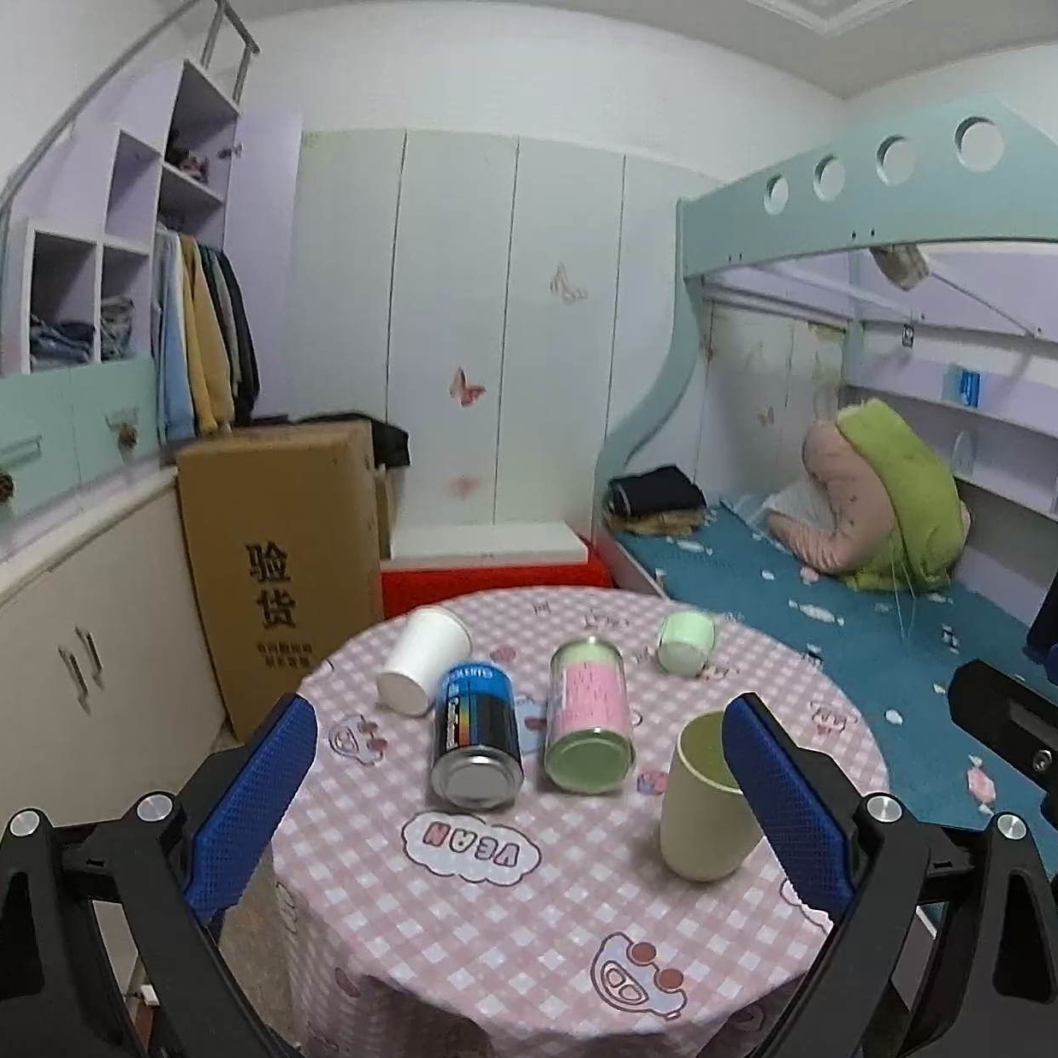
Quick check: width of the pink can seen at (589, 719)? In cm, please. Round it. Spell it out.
Six centimetres.
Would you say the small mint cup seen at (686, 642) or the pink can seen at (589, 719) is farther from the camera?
The small mint cup.
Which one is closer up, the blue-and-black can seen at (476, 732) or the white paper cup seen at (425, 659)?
The blue-and-black can.
